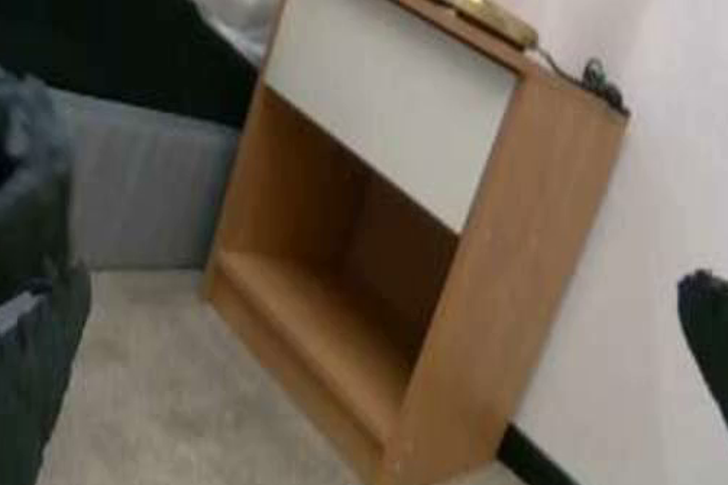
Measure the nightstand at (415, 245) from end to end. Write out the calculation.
Physical span ≈ 50.5 cm
Edges: (233, 173), (561, 304)
Span in the image = √((561 − 233)² + (304 − 173)²) = 353 px
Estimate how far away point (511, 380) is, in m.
1.038
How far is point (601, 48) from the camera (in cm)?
104.1
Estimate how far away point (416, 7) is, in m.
0.839
